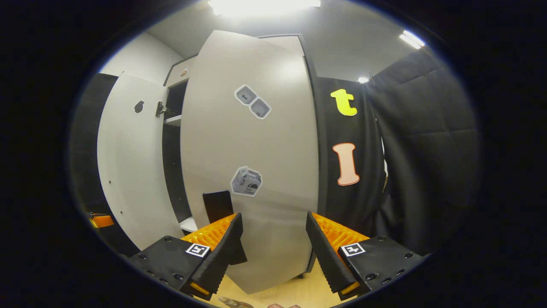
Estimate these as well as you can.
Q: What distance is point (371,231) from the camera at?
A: 74.7 centimetres.
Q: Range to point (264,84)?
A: 26.5 centimetres.
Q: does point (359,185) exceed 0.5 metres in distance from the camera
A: Yes.
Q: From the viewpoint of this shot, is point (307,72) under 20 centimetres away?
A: No.
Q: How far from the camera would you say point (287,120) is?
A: 26.6 centimetres.
